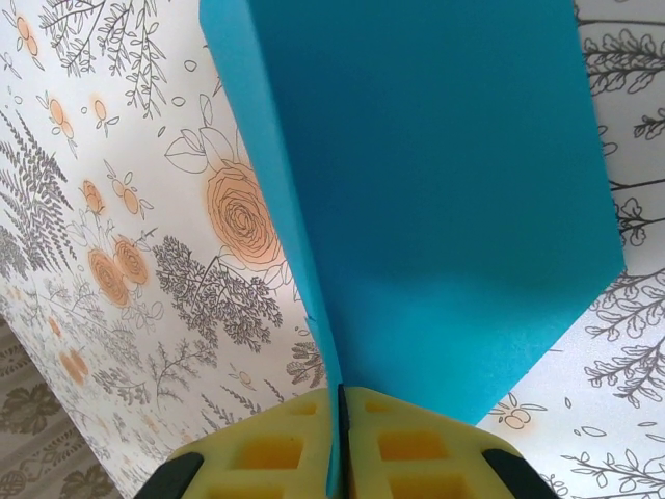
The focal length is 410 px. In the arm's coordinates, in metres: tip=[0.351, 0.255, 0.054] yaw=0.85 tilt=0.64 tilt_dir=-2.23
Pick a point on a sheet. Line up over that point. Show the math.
Sheet: pixel (436, 188)
Going straight down, the gripper lands at: (397, 340)
Offset right in the picture ≈ 0.006 m
Offset up in the picture ≈ 0.044 m
Picture right, in the arm's axes = (cos(yaw), sin(yaw)) = (cos(0.85), sin(0.85)) = (0.660, 0.751)
Picture up, in the arm's axes = (-sin(yaw), cos(yaw)) = (-0.751, 0.660)
Move = offset right × picture right + offset up × picture up = 0.006 × (0.660, 0.751) + 0.044 × (-0.751, 0.660) = (-0.029, 0.034) m
Goal = tip + move = (0.351, 0.255) + (-0.029, 0.034) = (0.322, 0.289) m
Length of the move = √((-0.029)² + 0.034²) = 0.045 m
Lined up already (within 0.02 m)? 0.045 ≥ 0.02, so no
